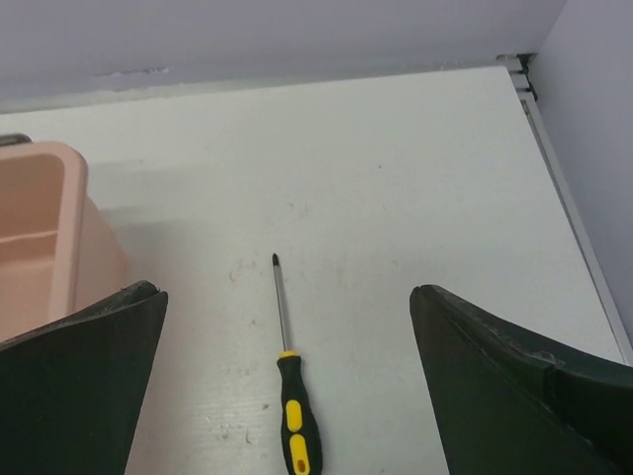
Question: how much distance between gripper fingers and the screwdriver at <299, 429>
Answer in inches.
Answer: 8.7

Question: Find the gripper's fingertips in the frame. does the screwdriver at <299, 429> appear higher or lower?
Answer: lower

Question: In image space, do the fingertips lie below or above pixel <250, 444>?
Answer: above

